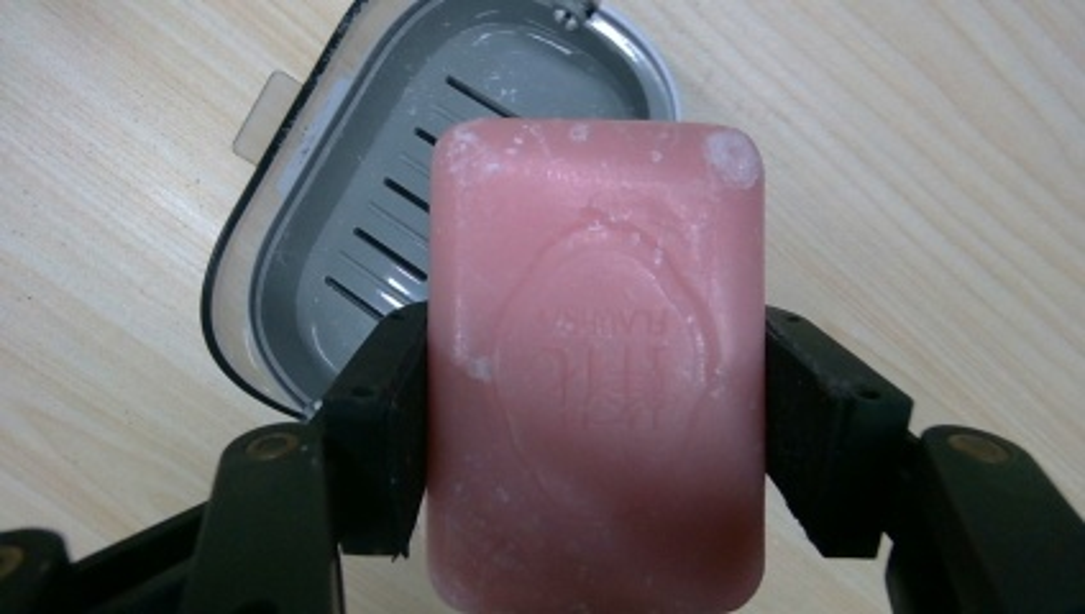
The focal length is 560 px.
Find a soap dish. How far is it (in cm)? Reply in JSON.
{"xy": [431, 65], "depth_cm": 15.2}
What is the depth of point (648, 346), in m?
0.078
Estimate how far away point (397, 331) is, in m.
0.087
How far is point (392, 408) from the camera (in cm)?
6.8
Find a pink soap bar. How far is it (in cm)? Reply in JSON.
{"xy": [597, 507], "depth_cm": 7.7}
